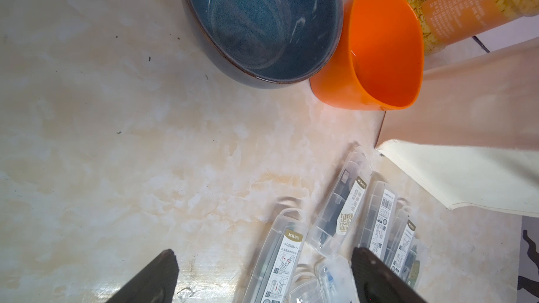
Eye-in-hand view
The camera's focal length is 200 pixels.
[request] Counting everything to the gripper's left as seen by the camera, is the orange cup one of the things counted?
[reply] no
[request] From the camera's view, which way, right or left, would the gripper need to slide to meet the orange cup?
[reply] right
